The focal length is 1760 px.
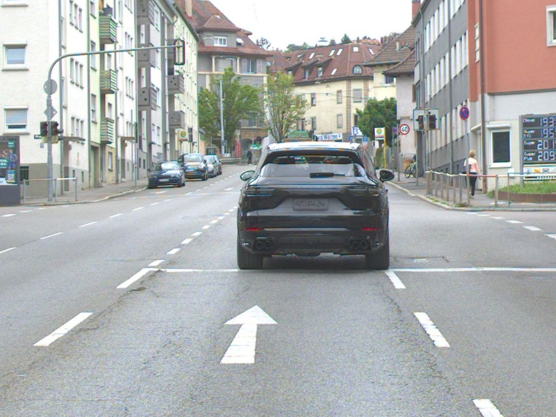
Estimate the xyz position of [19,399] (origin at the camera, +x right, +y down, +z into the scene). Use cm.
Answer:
(-160, 118, 1100)

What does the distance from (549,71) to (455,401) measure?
53.1 meters

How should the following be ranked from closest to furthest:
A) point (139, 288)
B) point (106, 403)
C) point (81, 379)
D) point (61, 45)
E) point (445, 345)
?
point (106, 403) → point (81, 379) → point (445, 345) → point (139, 288) → point (61, 45)

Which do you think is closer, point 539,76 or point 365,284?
point 365,284

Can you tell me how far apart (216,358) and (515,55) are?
171 feet

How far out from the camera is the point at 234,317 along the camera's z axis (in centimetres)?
1646

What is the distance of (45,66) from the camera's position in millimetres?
73223

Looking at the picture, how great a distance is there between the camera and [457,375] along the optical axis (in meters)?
12.1

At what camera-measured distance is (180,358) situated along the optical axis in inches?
521

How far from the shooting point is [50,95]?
7319 cm

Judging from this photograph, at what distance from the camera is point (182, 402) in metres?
10.9

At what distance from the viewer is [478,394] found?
11.3 meters

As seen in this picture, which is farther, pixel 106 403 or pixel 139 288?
pixel 139 288

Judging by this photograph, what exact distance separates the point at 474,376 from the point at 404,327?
3471mm

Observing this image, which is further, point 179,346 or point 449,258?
point 449,258

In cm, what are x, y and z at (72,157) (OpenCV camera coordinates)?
(-869, -216, 7475)

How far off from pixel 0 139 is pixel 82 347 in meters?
60.3

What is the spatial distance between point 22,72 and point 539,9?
73.4ft

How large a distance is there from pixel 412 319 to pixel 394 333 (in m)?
1.27

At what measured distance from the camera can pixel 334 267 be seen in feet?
77.8

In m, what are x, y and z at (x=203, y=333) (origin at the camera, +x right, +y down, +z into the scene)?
(-0.64, 1.06, 15.05)

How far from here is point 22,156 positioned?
65.9m

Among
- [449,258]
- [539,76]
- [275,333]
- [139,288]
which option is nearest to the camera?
[275,333]
